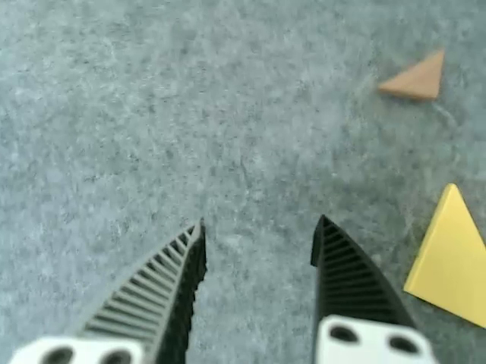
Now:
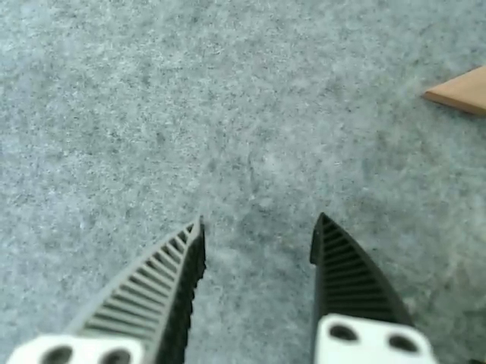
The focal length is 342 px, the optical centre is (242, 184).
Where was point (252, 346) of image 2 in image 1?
[261, 306]
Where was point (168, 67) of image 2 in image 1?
[168, 95]
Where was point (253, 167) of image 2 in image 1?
[245, 167]
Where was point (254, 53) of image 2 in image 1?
[236, 73]
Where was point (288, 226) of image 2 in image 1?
[277, 211]
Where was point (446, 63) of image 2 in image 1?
[395, 60]
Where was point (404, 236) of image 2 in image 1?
[370, 207]
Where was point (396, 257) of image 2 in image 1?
[365, 224]
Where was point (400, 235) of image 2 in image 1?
[367, 206]
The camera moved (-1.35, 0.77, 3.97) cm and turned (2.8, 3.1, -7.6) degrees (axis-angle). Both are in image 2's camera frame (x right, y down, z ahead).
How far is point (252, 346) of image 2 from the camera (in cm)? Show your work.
Match in image 1: (261, 306)
Lens distortion: small
Without the rotation = (261, 306) rotated by (-2.8, -3.1, 7.6) degrees = (225, 325)
Parallax in x = 225 − 252 = -27 px
Pixels from centre = 225 − 242 = -17 px
Depth = (focal length × move right − pixels from centre × move ahead) / parallax = (342 × (-1.35) − (-17) × 3.97) / (-27) = (-461.7 − (-67.49)) / (-27) = -394.21 / (-27) = 14.6 cm
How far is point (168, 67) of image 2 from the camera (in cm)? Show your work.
Match in image 1: (168, 95)
Lens distortion: small
Without the rotation = (168, 95) rotated by (-2.8, -3.1, 7.6) degrees = (161, 101)
Parallax in y = 101 − 67 = 34 px
Pixels from centre = 101 − 184 = -83 px
Depth = (focal length × move down − pixels from centre × move ahead) / parallax = (342 × 0.77 − (-83) × 3.97) / 34 = (263.34 − (-329.51)) / 34 = 592.85 / 34 = 17.4 cm
